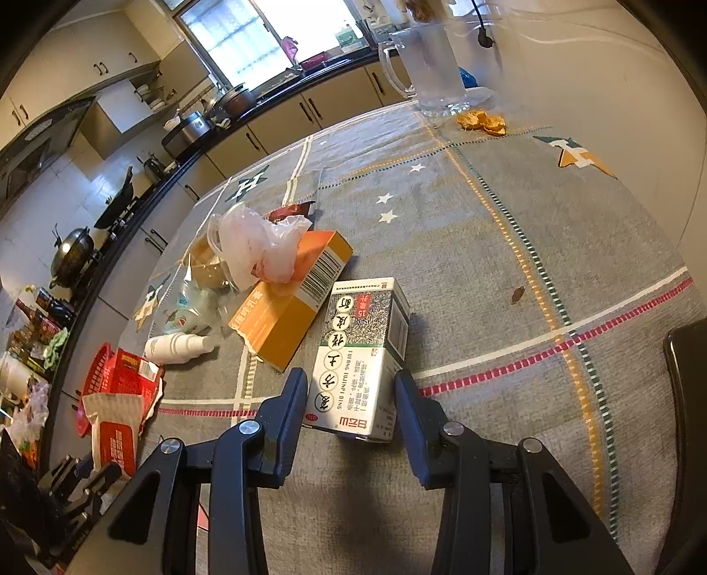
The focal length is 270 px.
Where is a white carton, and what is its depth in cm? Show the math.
Position in the image: (366, 320)
Opposite edges: (319, 347), (401, 363)
Span in the image = √((401 - 319)² + (363 - 347)²) = 84 px
True span ≈ 4.0 cm
Depth = focal length · true span / span in the image = 270 · 4.0 / 84 = 12.9 cm
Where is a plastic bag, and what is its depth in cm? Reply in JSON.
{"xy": [256, 248], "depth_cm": 15.4}
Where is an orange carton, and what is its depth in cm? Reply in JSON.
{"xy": [276, 316], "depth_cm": 17.3}
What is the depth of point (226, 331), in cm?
22.6
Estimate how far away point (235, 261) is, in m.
0.151
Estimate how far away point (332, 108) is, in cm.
117.2
